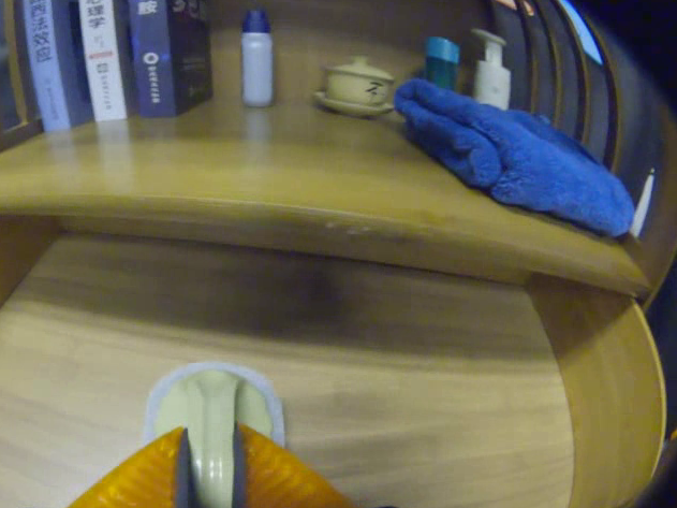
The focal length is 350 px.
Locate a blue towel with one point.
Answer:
(516, 157)

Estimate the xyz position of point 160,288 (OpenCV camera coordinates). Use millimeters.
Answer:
(-133, 28, 239)

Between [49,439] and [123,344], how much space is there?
0.293 ft

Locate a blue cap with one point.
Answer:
(256, 23)

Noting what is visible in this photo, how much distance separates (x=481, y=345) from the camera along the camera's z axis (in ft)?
0.834

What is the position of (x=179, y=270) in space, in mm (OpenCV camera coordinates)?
(-126, 13, 259)

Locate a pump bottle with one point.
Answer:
(490, 69)

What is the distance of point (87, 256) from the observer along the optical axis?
0.252m

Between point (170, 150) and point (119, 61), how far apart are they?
16.9 centimetres

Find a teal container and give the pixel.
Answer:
[441,62]

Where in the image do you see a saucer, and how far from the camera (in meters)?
[354, 110], 0.339 meters

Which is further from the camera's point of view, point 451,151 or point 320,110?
point 320,110

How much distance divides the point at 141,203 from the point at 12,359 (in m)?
0.172

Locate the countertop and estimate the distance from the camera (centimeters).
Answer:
[216,178], 15.3 centimeters

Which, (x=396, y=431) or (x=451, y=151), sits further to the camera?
(x=451, y=151)

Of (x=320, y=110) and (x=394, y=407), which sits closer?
(x=394, y=407)

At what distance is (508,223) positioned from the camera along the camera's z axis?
172mm

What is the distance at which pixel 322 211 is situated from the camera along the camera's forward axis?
140 mm

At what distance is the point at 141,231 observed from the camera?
0.916 feet

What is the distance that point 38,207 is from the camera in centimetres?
12.3

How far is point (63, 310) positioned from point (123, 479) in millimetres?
193

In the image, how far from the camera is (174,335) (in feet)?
0.672

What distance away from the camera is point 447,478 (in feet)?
0.522
